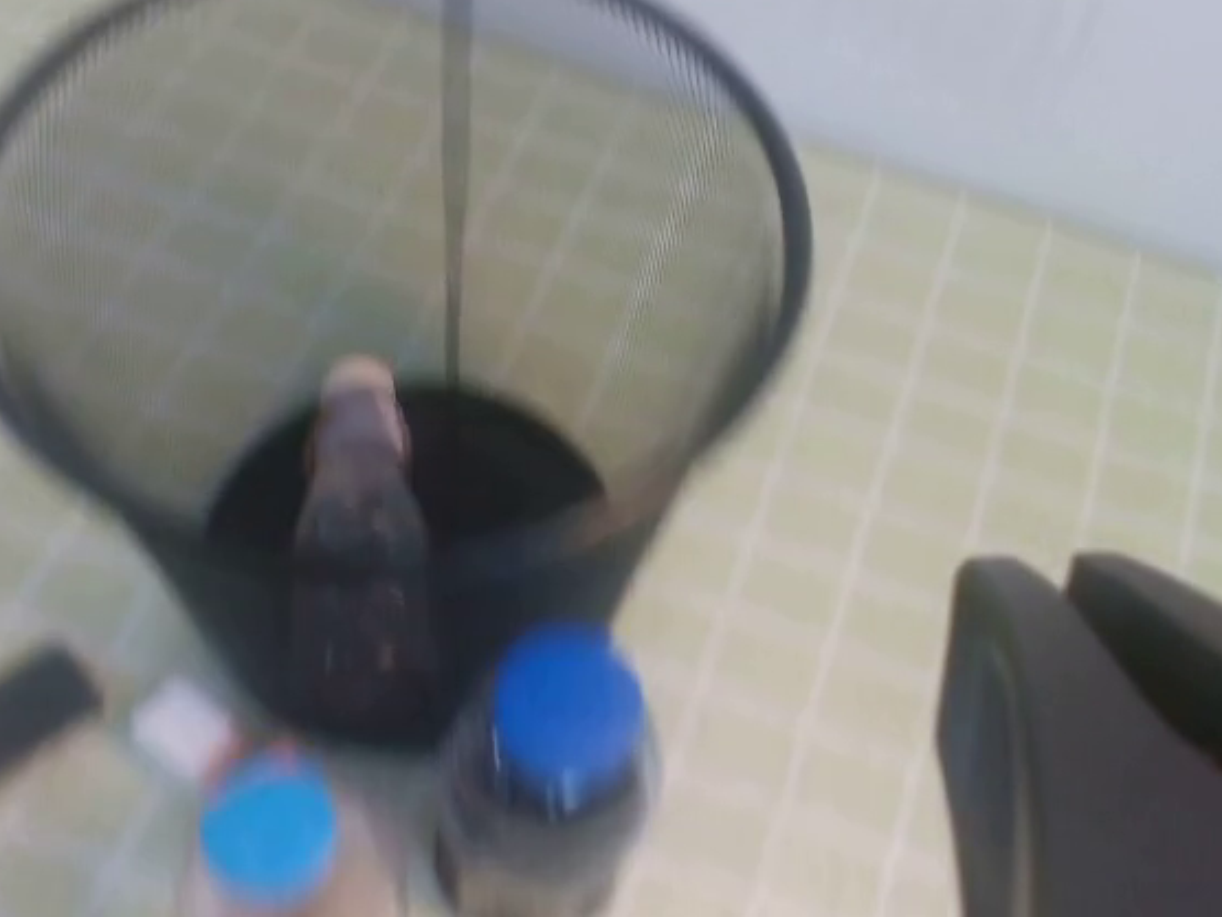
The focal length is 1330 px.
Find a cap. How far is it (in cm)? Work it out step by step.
Pixel: (269, 823)
Edges: (201, 832), (335, 832)
Size in the image = 335 - 201 = 134 px
Actual size ≈ 3.8 cm
Depth = focal length · actual size / size in the image = 1330 · 3.8 / 134 = 37.7 cm
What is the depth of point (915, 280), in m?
0.681
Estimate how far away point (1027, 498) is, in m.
0.622
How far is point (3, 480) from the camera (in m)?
0.619
